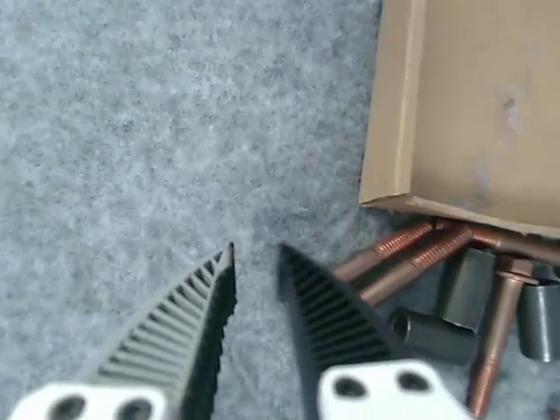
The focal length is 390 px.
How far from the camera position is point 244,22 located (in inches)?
6.65

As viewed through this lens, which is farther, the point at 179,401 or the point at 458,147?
the point at 458,147

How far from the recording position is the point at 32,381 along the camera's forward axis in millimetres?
156

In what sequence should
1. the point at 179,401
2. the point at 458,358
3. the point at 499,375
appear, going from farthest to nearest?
the point at 499,375 > the point at 458,358 > the point at 179,401

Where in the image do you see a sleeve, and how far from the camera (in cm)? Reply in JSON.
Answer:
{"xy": [541, 318], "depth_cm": 14.7}

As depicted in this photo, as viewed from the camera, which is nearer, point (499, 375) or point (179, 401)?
point (179, 401)

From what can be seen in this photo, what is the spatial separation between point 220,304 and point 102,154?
9.3cm

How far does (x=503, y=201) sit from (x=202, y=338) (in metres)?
0.143

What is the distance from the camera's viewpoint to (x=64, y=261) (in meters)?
0.160

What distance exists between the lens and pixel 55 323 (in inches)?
6.23

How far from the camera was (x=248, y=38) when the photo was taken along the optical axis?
0.168 meters

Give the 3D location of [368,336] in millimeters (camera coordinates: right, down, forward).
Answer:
(20, 28, 89)

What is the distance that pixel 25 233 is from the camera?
0.159m

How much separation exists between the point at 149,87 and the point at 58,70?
3.8cm

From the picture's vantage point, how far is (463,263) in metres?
0.150

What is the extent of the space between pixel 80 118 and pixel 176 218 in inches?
2.23

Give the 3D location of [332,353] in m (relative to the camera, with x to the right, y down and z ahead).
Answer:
(0.011, 0.030, 0.085)

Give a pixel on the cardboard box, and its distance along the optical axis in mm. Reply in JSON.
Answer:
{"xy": [465, 104], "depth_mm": 171}

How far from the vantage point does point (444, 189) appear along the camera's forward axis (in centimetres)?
16.8
